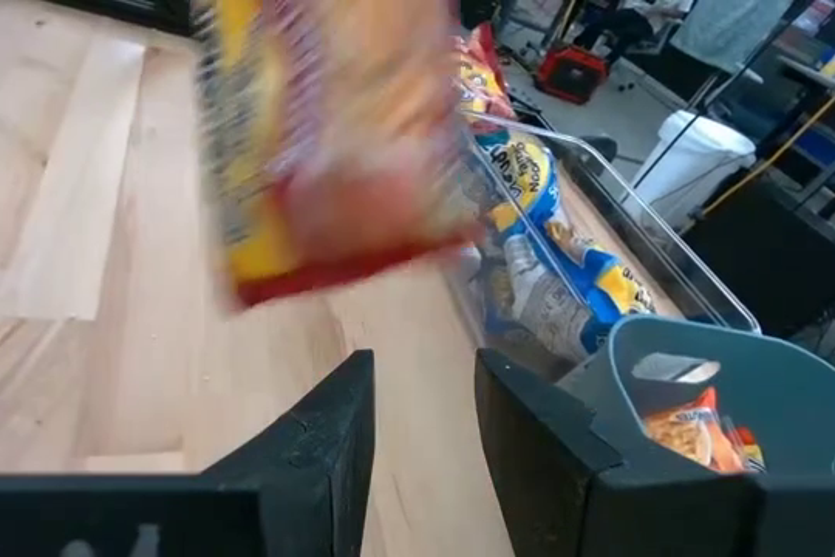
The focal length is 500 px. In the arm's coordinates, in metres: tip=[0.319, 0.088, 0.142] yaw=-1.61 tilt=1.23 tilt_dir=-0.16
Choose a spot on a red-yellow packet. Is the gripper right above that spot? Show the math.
Red-yellow packet: at (684, 427)
Going straight down, the gripper lands: below the picture
Offset right in the picture: about 0.166 m
Offset up in the picture: about 0.064 m
Picture right, in the arm's axes = (cos(yaw), sin(yaw)) = (cos(-1.61), sin(-1.61)) = (-0.039, -0.999)
Picture up, in the arm's axes = (-sin(yaw), cos(yaw)) = (0.999, -0.039)
Move = offset right * picture right + offset up * picture up = 0.166 * (-0.039, -0.999) + 0.064 * (0.999, -0.039) = (0.057, -0.168) m
Goal = tip + move = (0.319, 0.088) + (0.057, -0.168) = (0.376, -0.080) m
Distance to move = sqrt(0.057^2 + (-0.168)^2) = 0.177 m
Lined up (within 0.02 m)? 0.177 >= 0.02, so no
